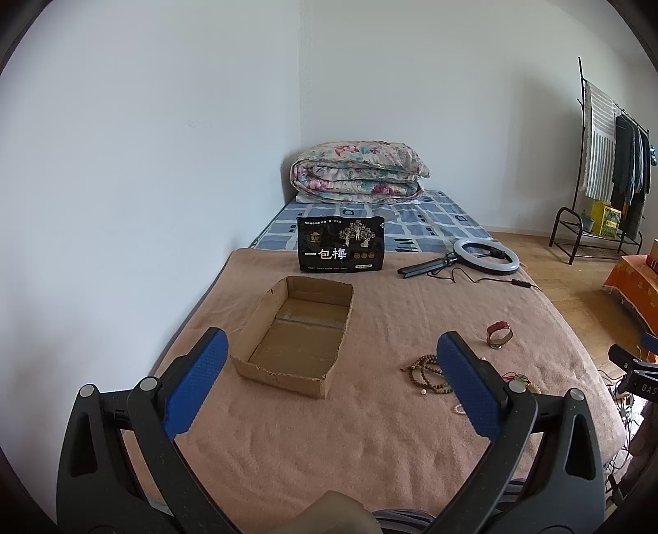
width across the cardboard box @ (288, 344): 17.9 centimeters
nearer to lens (the black snack bag @ (332, 243) / the cardboard box @ (288, 344)): the cardboard box
breadth of the black snack bag @ (332, 243): 14.9 centimeters
length of the black snack bag @ (332, 243): 23.1 centimeters
